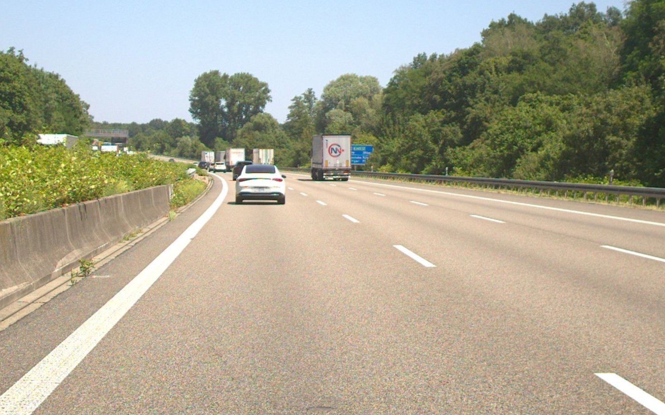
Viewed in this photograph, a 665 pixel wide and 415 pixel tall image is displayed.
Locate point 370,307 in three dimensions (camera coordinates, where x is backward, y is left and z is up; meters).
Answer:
(-17.34, -0.41, -1.06)

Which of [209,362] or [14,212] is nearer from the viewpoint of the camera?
[209,362]

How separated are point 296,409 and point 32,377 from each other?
2.42 meters

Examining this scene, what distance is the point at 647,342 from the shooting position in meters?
13.9

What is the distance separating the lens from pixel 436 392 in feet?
35.8

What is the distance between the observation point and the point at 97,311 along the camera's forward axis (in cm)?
1645

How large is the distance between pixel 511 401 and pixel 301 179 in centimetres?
4669

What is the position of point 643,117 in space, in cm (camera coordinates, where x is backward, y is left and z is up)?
(-7722, -1474, 424)

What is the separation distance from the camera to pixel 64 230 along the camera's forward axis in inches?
865

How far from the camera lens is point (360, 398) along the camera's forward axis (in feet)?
34.8

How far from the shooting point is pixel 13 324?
15.5 m

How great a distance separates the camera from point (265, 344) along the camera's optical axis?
542 inches

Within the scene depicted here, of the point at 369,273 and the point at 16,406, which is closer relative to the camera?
the point at 16,406

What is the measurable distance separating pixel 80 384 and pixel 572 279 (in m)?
11.1

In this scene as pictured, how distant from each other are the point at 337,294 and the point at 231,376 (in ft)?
23.5

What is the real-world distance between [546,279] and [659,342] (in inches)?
286

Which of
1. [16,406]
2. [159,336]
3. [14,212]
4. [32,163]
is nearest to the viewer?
[16,406]

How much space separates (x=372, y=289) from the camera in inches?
777

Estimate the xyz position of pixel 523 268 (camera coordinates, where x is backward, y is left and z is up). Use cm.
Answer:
(-2379, -280, -88)

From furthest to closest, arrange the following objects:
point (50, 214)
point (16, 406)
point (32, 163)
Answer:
point (32, 163)
point (50, 214)
point (16, 406)

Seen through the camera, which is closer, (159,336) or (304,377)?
(304,377)

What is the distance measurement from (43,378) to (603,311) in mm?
7353

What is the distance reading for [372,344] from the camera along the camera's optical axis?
1377 centimetres
